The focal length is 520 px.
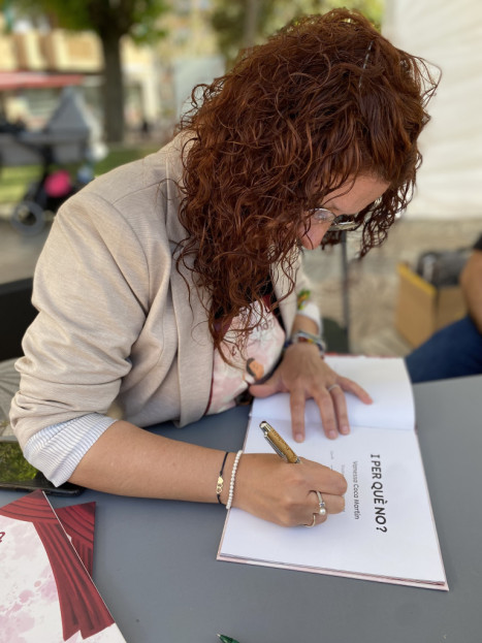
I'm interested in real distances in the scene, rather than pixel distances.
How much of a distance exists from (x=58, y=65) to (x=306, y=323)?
21133 mm

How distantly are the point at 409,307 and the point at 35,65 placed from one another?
65.4ft

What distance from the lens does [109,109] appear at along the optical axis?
10.8 m

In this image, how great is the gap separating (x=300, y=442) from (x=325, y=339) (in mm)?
1201

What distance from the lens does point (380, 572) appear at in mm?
663

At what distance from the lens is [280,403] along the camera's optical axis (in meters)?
1.03

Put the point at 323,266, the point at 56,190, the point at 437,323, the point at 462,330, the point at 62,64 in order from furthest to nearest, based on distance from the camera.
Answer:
the point at 62,64 → the point at 56,190 → the point at 323,266 → the point at 437,323 → the point at 462,330

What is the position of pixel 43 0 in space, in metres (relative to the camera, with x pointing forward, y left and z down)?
(9.52, 3.62, -5.90)

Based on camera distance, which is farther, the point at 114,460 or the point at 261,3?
the point at 261,3

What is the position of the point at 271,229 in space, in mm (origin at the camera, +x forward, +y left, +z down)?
(706, -42, -125)

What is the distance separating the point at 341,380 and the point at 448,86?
4.21 m

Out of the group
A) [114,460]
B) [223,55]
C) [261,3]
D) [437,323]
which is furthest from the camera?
[223,55]

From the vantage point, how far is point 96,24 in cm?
979

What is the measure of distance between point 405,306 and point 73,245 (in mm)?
2603

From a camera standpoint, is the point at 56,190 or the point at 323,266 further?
the point at 56,190

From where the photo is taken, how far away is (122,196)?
2.52 ft

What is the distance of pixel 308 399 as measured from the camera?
3.35ft

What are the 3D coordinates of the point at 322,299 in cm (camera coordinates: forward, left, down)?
(363, -57, -15)

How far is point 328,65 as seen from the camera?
653mm

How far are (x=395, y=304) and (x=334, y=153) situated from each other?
112 inches

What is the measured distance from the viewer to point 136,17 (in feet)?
32.0

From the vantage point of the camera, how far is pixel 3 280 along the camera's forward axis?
3.94 ft

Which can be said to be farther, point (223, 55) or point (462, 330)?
point (223, 55)
